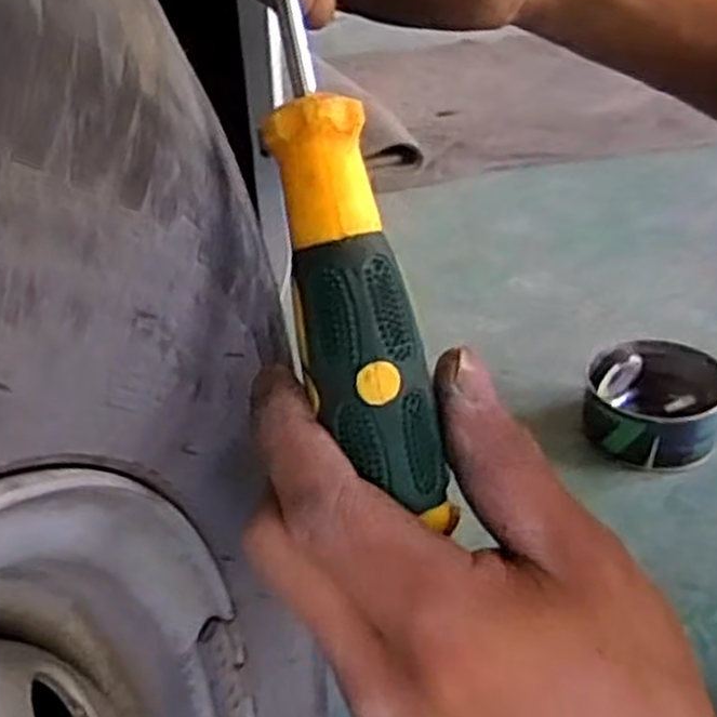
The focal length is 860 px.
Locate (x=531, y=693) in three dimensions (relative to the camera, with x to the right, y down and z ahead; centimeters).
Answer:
(3.8, 7.3, 18.5)

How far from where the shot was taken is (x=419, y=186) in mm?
1484

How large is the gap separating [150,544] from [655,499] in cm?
71.8

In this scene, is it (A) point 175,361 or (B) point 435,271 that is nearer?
(A) point 175,361

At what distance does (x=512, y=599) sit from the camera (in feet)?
0.615

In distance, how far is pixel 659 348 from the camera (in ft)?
3.206

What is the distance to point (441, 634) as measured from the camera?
18.2 cm

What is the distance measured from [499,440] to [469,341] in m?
0.889

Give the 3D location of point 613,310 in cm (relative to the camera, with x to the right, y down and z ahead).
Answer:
(34.5, -6.4, 116.0)

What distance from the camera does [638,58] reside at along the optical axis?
31.8cm

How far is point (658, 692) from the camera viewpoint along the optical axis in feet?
0.636

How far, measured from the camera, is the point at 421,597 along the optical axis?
18.5 cm

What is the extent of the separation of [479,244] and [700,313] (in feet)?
1.125

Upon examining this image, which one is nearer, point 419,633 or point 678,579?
point 419,633

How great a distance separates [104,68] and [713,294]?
45.70 inches

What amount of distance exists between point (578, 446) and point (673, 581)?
199 mm

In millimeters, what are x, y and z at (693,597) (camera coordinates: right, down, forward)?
(301, 215, 762)

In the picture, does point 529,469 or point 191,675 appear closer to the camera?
point 529,469

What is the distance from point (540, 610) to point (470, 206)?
1282 millimetres

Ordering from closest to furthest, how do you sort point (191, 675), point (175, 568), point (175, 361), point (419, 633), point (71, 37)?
point (71, 37) < point (419, 633) < point (175, 361) < point (175, 568) < point (191, 675)

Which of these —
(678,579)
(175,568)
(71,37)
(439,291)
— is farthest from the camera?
(439,291)

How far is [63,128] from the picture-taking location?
0.130 metres

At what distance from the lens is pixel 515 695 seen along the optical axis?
18.5 cm
